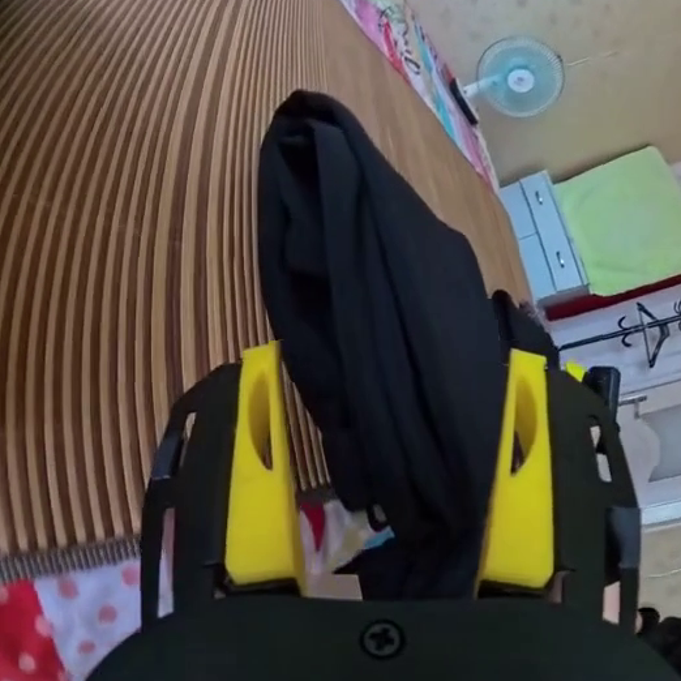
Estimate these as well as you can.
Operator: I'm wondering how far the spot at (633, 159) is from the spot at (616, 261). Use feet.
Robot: 2.5
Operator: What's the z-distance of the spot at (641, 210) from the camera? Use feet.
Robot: 5.9
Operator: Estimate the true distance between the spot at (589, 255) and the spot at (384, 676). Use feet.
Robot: 8.6
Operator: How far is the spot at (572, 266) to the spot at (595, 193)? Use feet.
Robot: 1.9
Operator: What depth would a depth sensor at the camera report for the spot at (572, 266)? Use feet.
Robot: 6.5
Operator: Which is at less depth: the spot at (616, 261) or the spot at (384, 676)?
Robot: spot at (384, 676)
